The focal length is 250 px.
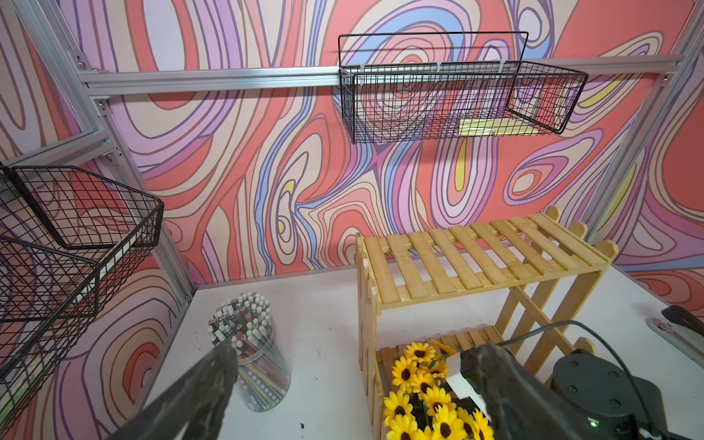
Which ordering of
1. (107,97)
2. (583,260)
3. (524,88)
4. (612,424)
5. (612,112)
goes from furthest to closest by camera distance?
(612,112) > (524,88) > (107,97) > (583,260) > (612,424)

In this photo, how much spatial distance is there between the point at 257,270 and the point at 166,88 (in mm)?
435

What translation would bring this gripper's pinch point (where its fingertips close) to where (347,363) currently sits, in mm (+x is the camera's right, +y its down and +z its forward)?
(-11, 218, 383)

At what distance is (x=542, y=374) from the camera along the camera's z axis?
453 mm

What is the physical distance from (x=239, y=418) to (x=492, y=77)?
772mm

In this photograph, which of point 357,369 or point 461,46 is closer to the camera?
point 357,369

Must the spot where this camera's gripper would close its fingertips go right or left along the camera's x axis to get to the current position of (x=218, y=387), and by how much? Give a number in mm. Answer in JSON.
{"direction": "left", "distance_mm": 47}

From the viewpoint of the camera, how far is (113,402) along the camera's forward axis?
431 millimetres

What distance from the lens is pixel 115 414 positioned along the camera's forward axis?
17.04 inches

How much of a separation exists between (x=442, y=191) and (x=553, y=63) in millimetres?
337

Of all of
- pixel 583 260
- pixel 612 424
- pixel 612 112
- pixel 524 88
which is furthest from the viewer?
pixel 612 112

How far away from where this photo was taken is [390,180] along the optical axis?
0.623 m

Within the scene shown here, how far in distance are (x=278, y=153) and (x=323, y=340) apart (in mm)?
388

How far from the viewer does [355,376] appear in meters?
0.460

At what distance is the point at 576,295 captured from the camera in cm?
32.9

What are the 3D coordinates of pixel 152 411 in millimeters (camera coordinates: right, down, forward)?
(-52, 47, 64)

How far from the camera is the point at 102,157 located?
0.439 meters

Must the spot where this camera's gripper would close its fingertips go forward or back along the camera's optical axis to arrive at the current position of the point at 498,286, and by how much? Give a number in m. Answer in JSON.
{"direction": "forward", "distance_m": 0.173}

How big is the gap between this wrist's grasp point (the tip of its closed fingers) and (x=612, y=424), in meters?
0.272

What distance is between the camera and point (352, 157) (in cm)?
57.6

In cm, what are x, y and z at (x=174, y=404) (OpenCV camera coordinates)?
(-4.9, 4.8, 6.7)

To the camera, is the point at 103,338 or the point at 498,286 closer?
the point at 498,286

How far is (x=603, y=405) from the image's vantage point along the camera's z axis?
0.210m

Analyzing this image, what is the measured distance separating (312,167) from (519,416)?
1.790ft

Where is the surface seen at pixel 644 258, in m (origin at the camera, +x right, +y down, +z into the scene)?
(0.789, 0.107, 0.663)

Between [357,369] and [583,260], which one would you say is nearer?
[583,260]

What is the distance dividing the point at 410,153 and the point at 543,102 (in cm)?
33.3
